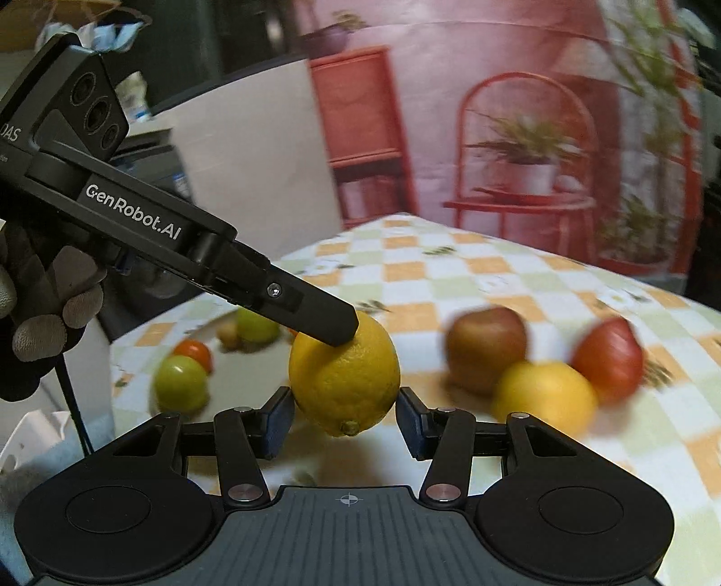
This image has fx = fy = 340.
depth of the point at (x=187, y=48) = 0.976 meters
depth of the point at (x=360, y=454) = 0.206 meters
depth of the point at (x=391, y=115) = 0.720 meters
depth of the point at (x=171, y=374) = 0.238 meters
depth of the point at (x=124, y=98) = 1.033 meters
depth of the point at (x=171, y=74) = 1.033 meters
